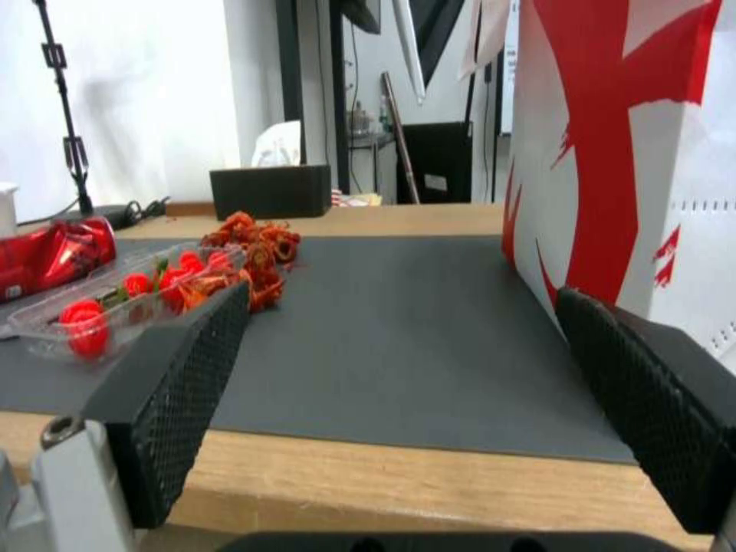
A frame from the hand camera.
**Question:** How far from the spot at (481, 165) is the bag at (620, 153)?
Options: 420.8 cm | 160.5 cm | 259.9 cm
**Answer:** 259.9 cm

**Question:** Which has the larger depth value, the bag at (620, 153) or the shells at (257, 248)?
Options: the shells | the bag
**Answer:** the shells

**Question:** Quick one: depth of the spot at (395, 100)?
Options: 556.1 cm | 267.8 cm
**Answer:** 267.8 cm

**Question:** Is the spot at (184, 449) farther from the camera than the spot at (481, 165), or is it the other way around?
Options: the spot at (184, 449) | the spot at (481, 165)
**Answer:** the spot at (481, 165)

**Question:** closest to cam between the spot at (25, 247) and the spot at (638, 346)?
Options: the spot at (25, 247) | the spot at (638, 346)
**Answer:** the spot at (638, 346)

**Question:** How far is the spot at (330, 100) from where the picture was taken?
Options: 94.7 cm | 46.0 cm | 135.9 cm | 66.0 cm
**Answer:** 135.9 cm

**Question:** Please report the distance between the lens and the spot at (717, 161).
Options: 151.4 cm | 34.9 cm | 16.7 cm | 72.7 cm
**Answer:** 16.7 cm

